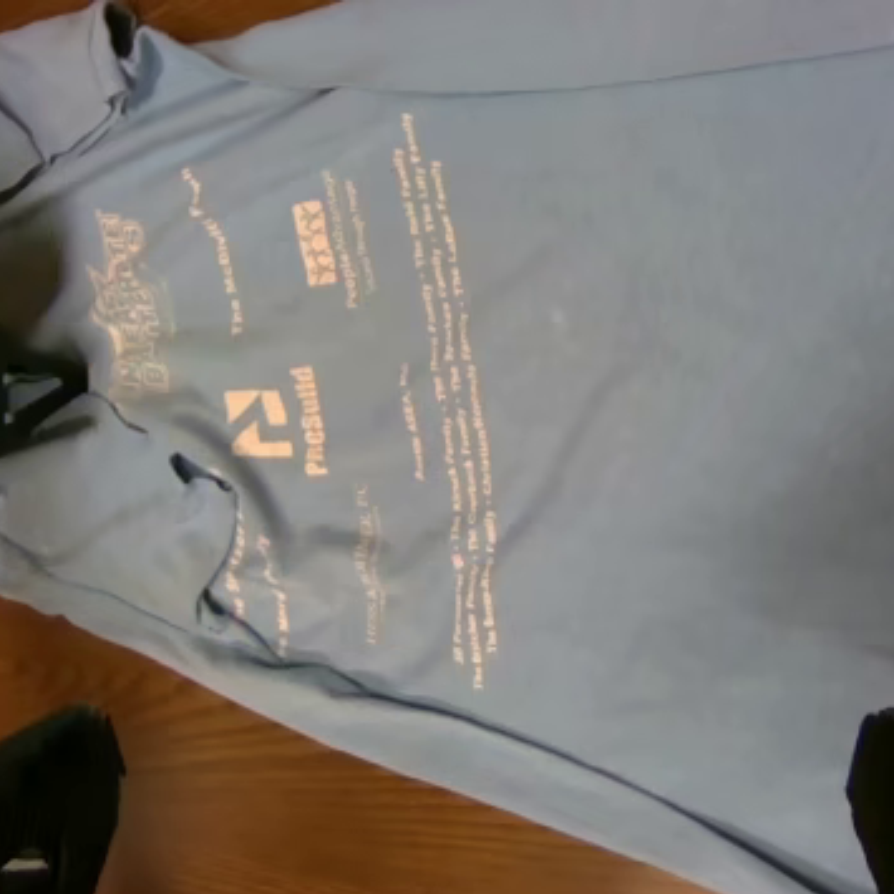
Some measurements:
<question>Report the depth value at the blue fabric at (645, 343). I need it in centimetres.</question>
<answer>32.5 centimetres</answer>
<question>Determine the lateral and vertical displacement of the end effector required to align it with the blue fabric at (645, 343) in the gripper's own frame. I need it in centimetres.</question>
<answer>6.3 centimetres right and 2.5 centimetres down</answer>
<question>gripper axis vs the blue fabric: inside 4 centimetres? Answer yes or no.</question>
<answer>no</answer>
